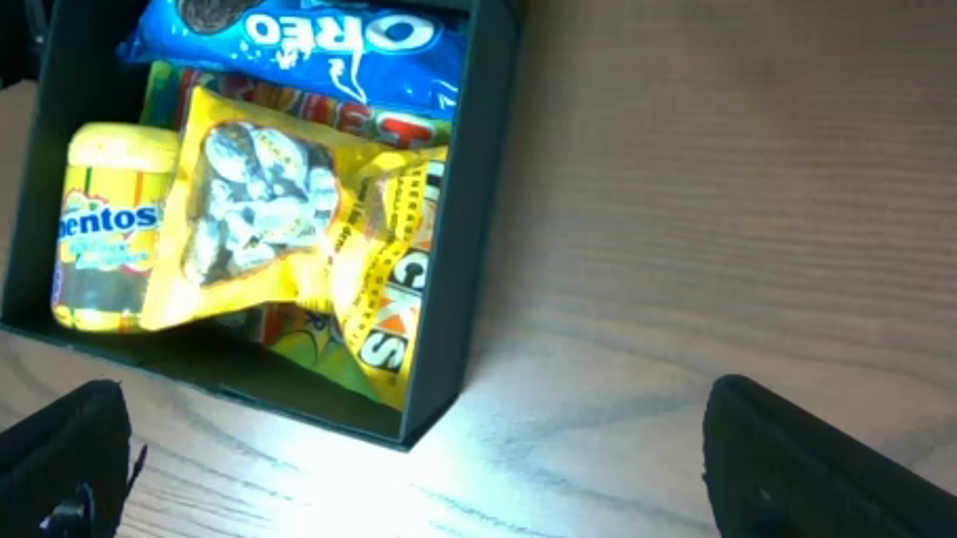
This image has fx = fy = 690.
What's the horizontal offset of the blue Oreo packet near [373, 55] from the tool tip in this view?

left 0.016 meters

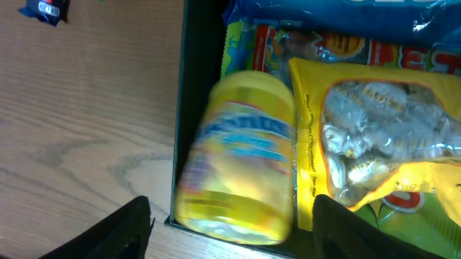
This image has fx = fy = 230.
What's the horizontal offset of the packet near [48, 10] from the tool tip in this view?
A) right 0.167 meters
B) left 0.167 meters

B)

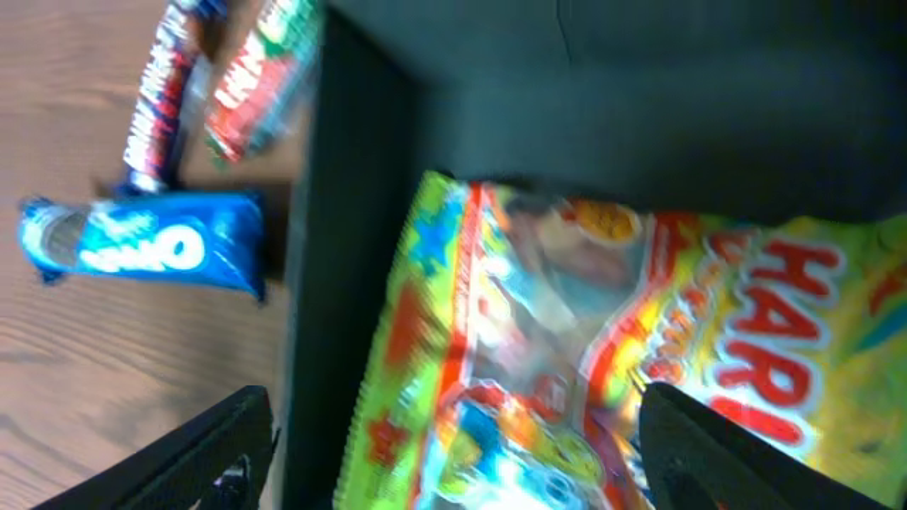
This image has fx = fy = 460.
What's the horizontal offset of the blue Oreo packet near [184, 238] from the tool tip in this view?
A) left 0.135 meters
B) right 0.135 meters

A)

